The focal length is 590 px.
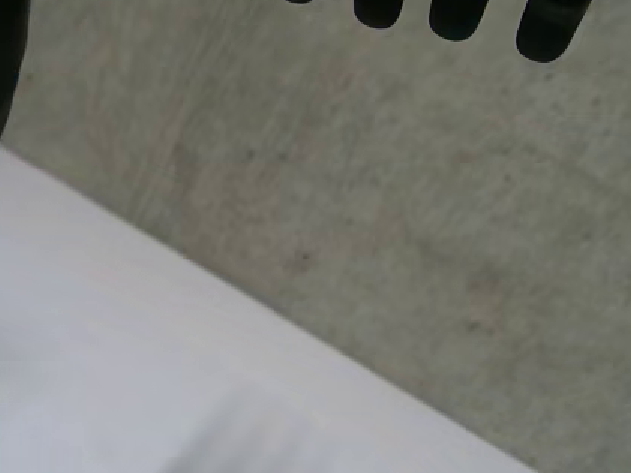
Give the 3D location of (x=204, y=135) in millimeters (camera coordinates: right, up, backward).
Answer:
(-131, 120, -691)

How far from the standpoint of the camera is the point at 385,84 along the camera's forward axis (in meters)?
0.637

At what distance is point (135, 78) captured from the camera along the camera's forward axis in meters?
0.697

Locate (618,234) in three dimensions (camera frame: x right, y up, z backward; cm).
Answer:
(30.2, 0.2, -61.4)

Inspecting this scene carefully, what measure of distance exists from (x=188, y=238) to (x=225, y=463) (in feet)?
1.161

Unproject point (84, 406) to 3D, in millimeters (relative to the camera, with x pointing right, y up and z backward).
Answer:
(-159, -117, -395)

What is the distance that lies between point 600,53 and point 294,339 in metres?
0.426

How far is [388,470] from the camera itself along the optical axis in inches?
20.41

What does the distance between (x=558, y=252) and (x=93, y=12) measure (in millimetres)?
596

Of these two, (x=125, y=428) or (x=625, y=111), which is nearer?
(x=125, y=428)

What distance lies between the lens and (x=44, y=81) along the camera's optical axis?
0.725m

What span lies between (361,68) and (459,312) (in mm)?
286

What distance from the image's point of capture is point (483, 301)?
65.5 centimetres

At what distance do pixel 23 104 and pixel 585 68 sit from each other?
0.657 m

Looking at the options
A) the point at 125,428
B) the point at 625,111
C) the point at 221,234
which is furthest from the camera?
the point at 221,234

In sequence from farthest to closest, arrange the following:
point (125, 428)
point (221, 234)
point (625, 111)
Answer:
1. point (221, 234)
2. point (625, 111)
3. point (125, 428)

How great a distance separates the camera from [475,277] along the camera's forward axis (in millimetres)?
652

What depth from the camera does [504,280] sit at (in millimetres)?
647

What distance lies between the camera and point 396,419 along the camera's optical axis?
2.011 ft

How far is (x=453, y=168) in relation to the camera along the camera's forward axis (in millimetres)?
637

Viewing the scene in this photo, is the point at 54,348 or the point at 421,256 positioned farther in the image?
the point at 421,256

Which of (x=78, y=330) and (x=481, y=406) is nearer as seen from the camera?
(x=78, y=330)

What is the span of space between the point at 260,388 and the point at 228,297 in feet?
0.561
